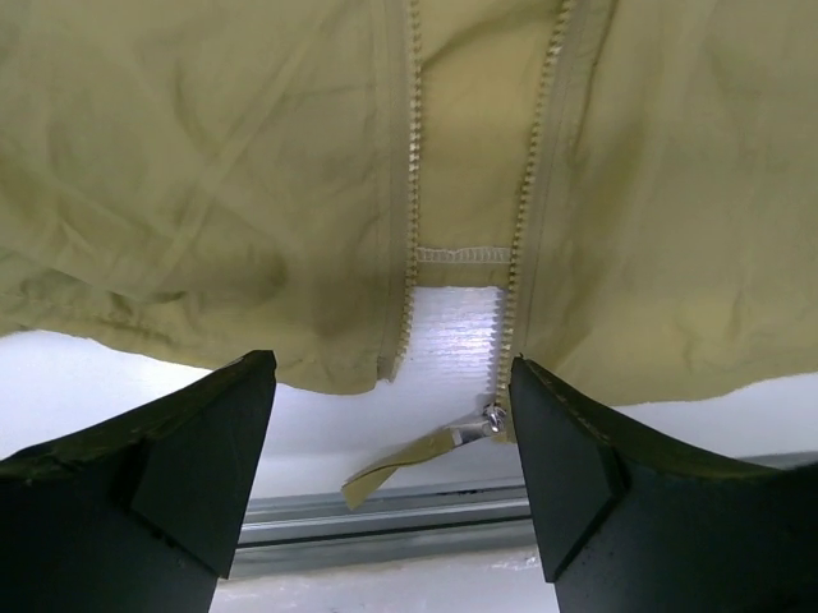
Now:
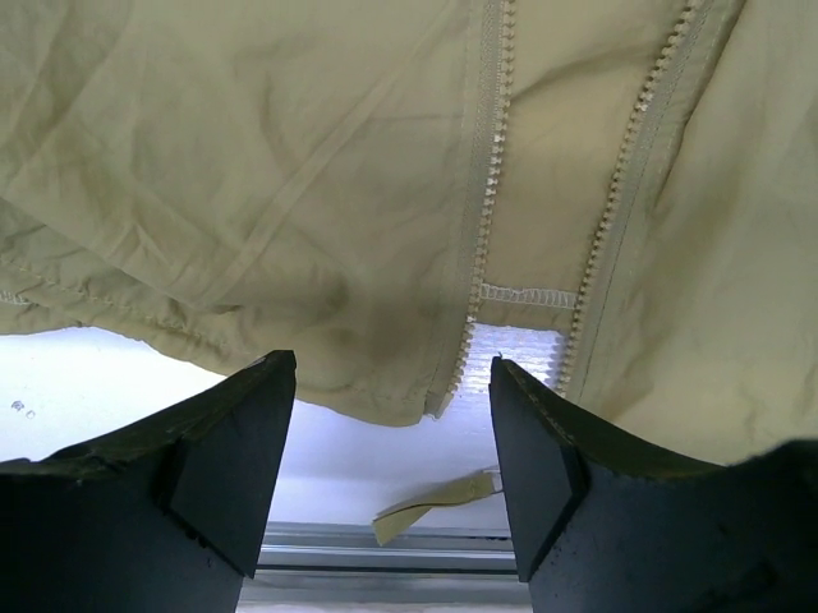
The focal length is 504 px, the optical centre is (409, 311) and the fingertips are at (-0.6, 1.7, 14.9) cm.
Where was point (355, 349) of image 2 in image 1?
[302, 324]
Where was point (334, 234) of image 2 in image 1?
[264, 213]
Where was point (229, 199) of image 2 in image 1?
[154, 189]
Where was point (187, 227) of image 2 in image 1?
[115, 220]
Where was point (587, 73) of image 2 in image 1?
[494, 32]
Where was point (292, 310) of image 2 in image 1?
[234, 292]
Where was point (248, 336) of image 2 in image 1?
[196, 322]
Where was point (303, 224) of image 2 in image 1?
[232, 205]
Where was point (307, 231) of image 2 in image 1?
[237, 212]
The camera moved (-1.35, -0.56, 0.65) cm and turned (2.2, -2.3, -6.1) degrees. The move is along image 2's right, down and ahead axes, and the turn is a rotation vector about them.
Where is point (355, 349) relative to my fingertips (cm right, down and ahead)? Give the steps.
Match in image 1: (302, 324)
Lens distortion: small
Corrected for the turn = (302, 324) rotated by (-2.2, 2.3, 6.1) degrees = (321, 333)
Parallax in x = 321 - 355 = -34 px
Pixels from centre = 321 - 409 = -88 px
Depth = (focal length × move right - pixels from centre × move ahead) / parallax = (504 × (-1.35) - (-88) × 0.65) / (-34) = (-680.4 - (-57.2)) / (-34) = -623.2 / (-34) = 18.3 cm
Right of the camera = (x - centre x) × depth / focal length = (355 - 409) × 18.3 / 504 = -2.0 cm
Down from the camera = (y - centre y) × depth / focal length = (349 - 311) × 18.3 / 504 = 1.4 cm
From the fingertips = (right, down, depth) - fingertips = (-2.0, 1.4, 18.3) - (-0.6, 1.7, 14.9) = (-1.4, -0.3, 3.4) cm
Between the fingers? no
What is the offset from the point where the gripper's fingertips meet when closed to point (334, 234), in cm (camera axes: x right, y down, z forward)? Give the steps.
Match in image 1: (264, 213)
Lens distortion: small
Corrected for the turn = (264, 213) rotated by (-2.2, 2.3, 6.1) degrees = (297, 220)
Parallax in x = 297 - 334 = -37 px
Pixels from centre = 297 - 409 = -112 px
Depth = (focal length × move right - pixels from centre × move ahead) / parallax = (504 × (-1.35) - (-112) × 0.65) / (-37) = (-680.4 - (-72.8)) / (-37) = -607.6 / (-37) = 16.4 cm
Right of the camera = (x - centre x) × depth / focal length = (334 - 409) × 16.4 / 504 = -2.4 cm
Down from the camera = (y - centre y) × depth / focal length = (234 - 311) × 16.4 / 504 = -2.5 cm
From the fingertips = (right, down, depth) - fingertips = (-2.4, -2.5, 16.4) - (-0.6, 1.7, 14.9) = (-1.8, -4.2, 1.5) cm
Between the fingers? no
